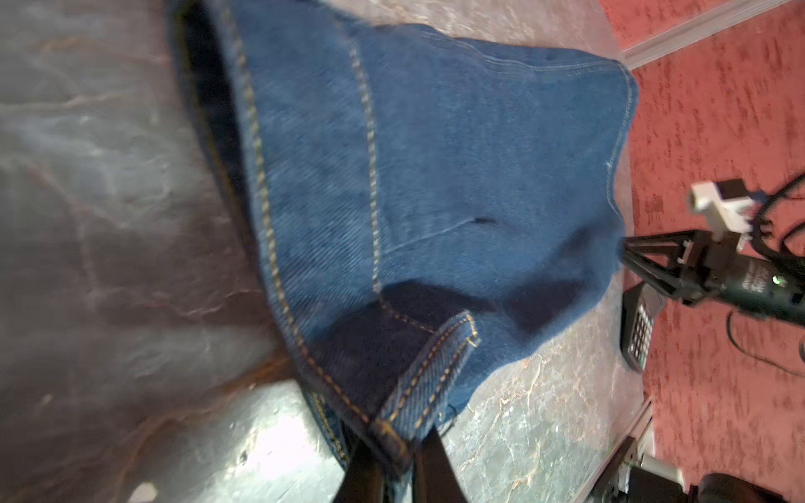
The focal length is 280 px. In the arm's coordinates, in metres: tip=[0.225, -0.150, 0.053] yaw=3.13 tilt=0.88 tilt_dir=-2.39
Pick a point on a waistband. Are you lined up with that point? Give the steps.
Waistband: pixel (392, 436)
Where the gripper would land if lowered straight down: (327, 377)
Gap right in the image ≈ -0.016 m (measured parallel to the ground, though from here the point appears right of the landing spot)
Gap up in the image ≈ 0.004 m
Image right, in the arm's axes = (cos(yaw), sin(yaw)) = (cos(3.13), sin(3.13)) = (-1.000, 0.012)
Image up, in the arm's axes = (-sin(yaw), cos(yaw)) = (-0.012, -1.000)
Move = gap right × image right + gap up × image up = -0.016 × (-1.000, 0.012) + 0.004 × (-0.012, -1.000) = (0.016, -0.004) m
Goal = tip + move = (0.225, -0.150) + (0.016, -0.004) = (0.241, -0.154) m
Distance to move = √(0.016² + (-0.004)²) = 0.016 m
Lined up (within 0.02 m)? 0.016 < 0.02, so yes
